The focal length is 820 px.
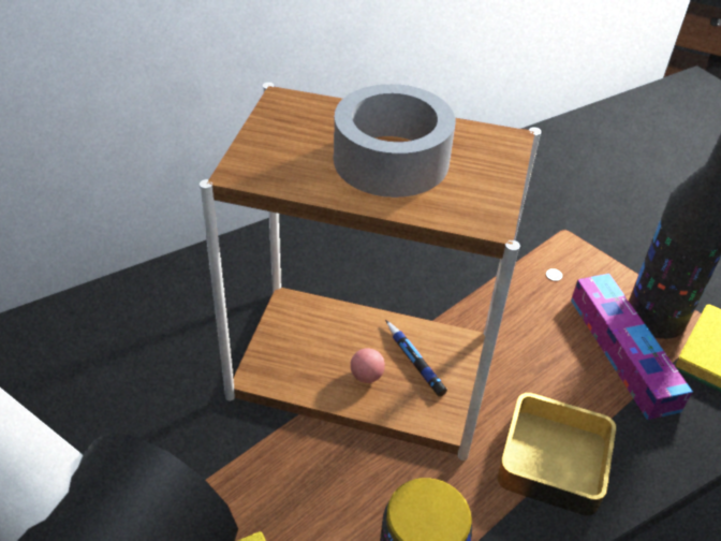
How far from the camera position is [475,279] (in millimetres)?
1107

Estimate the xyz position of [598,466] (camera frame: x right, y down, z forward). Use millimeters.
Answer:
(257, 212, 906)

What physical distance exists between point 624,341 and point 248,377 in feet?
1.46

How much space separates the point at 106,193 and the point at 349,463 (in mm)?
489

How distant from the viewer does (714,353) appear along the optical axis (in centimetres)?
100.1

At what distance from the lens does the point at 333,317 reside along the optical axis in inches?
40.28

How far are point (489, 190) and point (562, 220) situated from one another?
1.621 ft

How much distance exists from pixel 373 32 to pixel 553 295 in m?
0.44

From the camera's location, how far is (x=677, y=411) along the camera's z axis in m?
0.96

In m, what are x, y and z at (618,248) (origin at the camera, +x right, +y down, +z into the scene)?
(0.357, -0.030, 1.163)

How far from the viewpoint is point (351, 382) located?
0.95 metres

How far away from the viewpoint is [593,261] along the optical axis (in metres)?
1.14

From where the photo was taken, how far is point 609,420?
91.3 centimetres

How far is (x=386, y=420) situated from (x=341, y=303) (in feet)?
0.60

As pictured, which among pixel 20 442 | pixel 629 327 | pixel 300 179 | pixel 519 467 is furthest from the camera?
pixel 629 327

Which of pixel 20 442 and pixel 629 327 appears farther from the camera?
pixel 629 327

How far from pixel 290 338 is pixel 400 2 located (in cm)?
50.1

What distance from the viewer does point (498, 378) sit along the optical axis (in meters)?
0.99

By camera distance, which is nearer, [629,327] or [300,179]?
[300,179]

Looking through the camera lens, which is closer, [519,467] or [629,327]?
[519,467]

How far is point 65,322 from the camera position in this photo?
1021 millimetres

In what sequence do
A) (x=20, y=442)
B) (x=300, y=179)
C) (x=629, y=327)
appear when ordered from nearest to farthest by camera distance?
(x=20, y=442) → (x=300, y=179) → (x=629, y=327)

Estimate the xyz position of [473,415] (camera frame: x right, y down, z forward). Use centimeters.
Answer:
(11.5, 14.8, 84.8)
